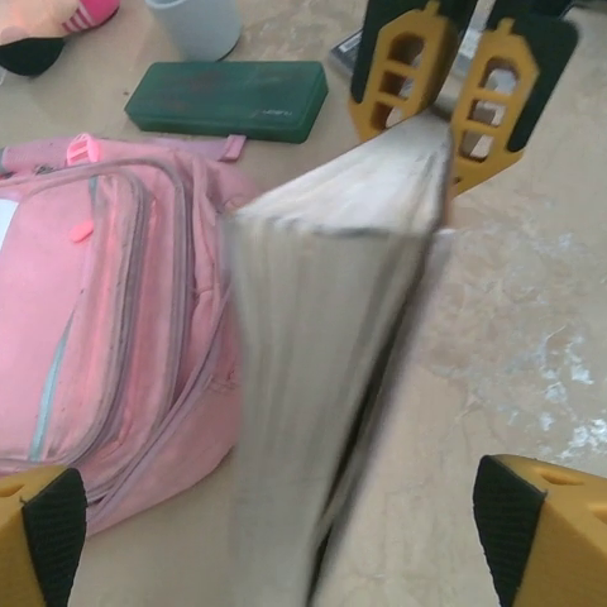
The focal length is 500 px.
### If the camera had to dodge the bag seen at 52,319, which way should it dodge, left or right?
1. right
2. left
1

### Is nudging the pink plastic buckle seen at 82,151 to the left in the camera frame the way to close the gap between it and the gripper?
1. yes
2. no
2

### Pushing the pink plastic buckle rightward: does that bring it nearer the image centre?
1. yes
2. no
1

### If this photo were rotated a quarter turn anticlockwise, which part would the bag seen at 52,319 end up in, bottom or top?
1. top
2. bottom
2

